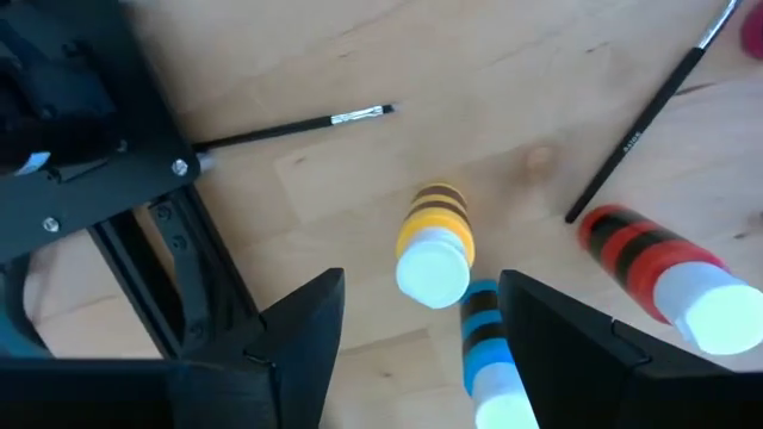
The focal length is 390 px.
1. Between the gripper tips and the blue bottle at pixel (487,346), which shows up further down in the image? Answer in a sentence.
The blue bottle at pixel (487,346) is further down in the image.
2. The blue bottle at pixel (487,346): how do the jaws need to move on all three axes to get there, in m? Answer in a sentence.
It's 0.038 m to the right, 0.063 m down and 0.054 m forward.
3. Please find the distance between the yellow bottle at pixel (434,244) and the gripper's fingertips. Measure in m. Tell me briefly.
Estimated at 0.034 m.
